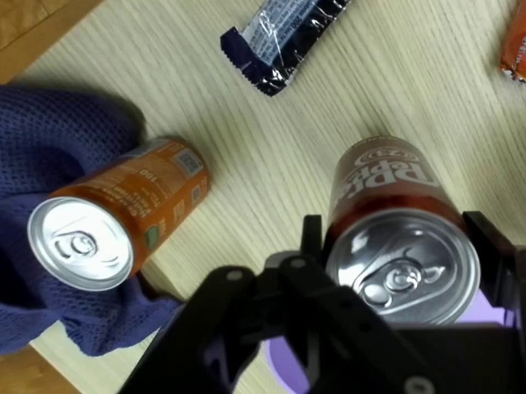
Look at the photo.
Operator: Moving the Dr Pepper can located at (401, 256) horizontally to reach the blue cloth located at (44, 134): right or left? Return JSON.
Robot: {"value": "left"}
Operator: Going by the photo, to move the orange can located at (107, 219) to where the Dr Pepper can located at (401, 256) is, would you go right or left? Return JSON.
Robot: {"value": "right"}
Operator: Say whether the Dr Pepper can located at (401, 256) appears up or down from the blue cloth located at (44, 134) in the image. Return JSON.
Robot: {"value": "down"}
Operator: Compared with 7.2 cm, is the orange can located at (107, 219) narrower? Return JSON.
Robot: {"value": true}
